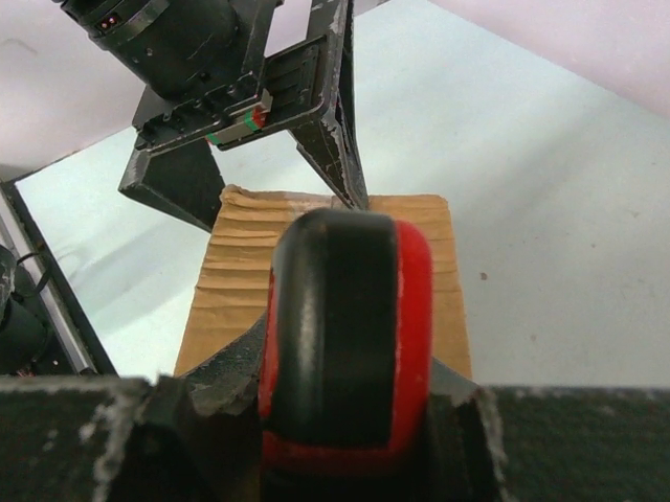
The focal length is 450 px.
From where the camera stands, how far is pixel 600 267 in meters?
0.466

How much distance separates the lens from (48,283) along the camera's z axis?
47.3 cm

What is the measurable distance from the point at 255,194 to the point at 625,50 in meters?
0.588

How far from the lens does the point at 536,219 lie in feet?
1.654

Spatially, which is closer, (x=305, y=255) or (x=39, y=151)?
(x=305, y=255)

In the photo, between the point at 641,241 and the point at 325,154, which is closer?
the point at 325,154

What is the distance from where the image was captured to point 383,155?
0.568m

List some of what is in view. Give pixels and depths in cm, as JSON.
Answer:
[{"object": "red-and-black utility knife", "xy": [344, 314], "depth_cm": 6.5}]

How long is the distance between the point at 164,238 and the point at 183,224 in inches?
1.06

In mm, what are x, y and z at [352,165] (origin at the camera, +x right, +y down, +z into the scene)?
(8, -43, 229)

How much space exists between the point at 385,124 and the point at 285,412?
0.577 meters

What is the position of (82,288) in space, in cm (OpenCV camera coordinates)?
(-26.9, 3.9, 46.9)

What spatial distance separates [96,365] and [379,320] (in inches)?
17.41

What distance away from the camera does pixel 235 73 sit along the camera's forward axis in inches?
8.01

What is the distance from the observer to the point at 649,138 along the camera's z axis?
0.571 m

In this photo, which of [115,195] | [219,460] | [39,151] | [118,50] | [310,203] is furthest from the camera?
[39,151]

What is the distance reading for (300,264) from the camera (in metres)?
0.067

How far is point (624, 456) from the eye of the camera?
0.104 ft
